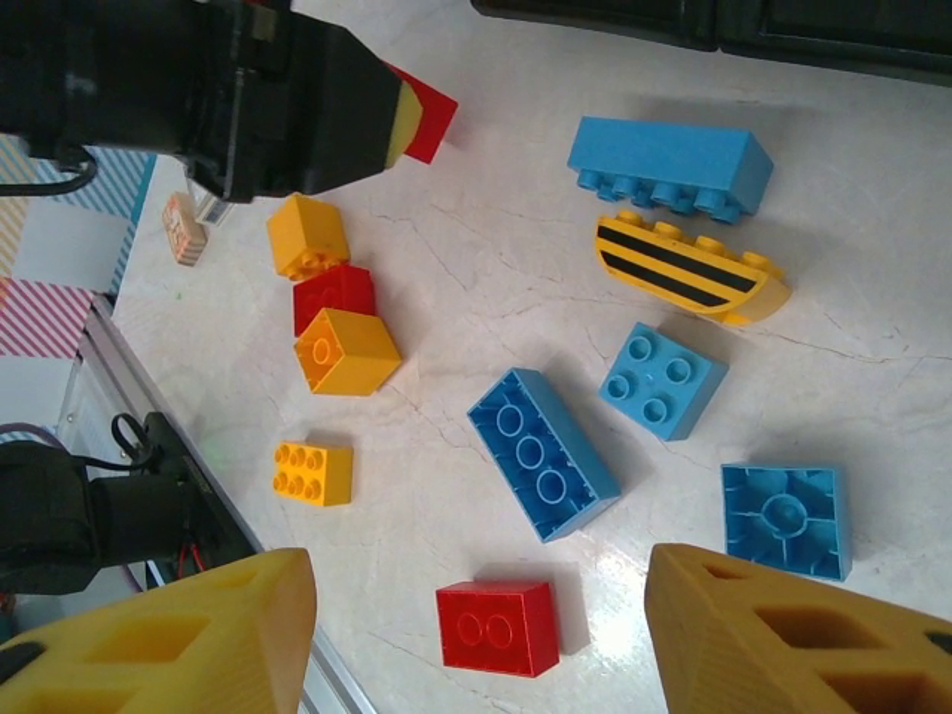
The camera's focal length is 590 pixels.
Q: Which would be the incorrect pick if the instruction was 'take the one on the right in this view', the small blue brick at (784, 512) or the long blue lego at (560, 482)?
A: the long blue lego
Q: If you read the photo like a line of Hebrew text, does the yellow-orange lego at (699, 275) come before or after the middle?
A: before
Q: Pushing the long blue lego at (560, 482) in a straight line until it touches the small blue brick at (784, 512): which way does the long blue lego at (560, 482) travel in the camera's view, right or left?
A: right
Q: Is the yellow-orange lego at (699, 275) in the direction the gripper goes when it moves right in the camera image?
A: yes
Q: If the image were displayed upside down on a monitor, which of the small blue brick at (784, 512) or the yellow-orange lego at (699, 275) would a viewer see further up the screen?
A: the small blue brick
